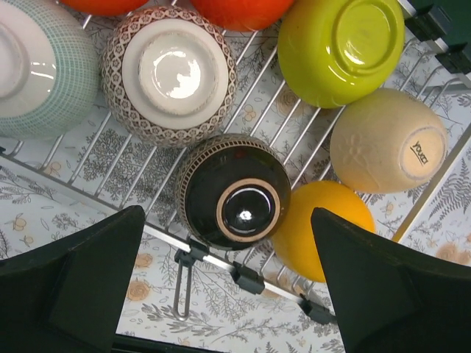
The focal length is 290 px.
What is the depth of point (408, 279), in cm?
7.0
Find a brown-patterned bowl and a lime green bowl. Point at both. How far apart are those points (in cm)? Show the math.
Brown-patterned bowl: pixel (232, 194), depth ≈ 22.2 cm
Lime green bowl: pixel (341, 45), depth ≈ 22.3 cm
Offset across the image ≈ 14.3 cm
Depth offset = 22.3 - 22.2 = 0.1 cm
Distance = √(offset across the image² + depth offset²) = √(14.3² + 0.1²) = 14.3 cm
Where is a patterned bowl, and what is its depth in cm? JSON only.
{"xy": [169, 75], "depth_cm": 19.1}
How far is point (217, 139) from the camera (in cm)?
25.4
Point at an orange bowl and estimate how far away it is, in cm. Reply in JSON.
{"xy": [234, 15], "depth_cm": 22.8}
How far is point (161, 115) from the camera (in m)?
0.202
